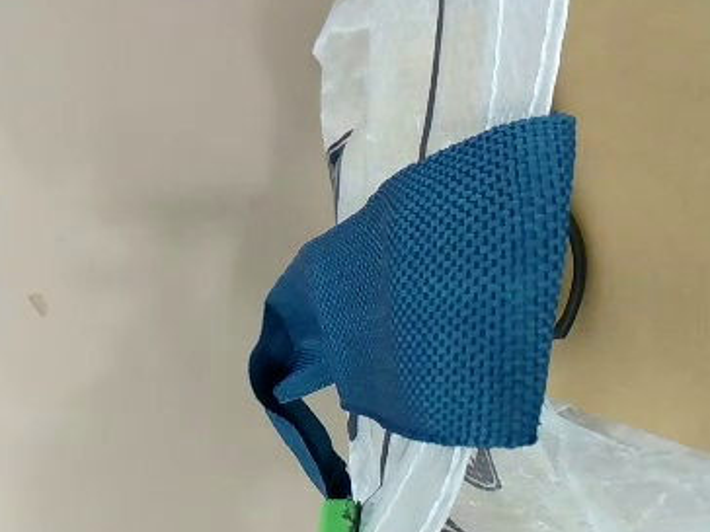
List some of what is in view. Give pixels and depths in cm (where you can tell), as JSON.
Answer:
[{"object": "shopping bag", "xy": [679, 497]}, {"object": "navy woven strap handle", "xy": [426, 310], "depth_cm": 9.2}, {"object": "black ring", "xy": [580, 269]}, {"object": "flat tan board", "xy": [670, 203]}]

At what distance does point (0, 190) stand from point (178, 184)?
0.100m

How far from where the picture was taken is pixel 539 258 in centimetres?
8.5

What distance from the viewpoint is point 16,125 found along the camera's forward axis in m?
0.345

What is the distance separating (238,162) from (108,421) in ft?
0.509

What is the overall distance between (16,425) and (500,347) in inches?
13.72

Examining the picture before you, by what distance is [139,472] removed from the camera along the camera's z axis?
36.4 centimetres

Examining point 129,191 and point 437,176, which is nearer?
point 437,176

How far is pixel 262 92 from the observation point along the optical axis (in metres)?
0.352

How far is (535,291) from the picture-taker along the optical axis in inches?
3.37

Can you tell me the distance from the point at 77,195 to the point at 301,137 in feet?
0.397

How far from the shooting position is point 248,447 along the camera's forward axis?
36.7cm

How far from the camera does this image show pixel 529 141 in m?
0.084

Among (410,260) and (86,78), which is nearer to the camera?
(410,260)

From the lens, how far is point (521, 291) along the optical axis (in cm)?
8.6

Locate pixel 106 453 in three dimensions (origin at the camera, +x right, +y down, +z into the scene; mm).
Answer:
(-137, 101, 362)

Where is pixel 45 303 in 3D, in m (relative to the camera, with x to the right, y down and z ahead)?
(-0.165, 0.017, 0.353)
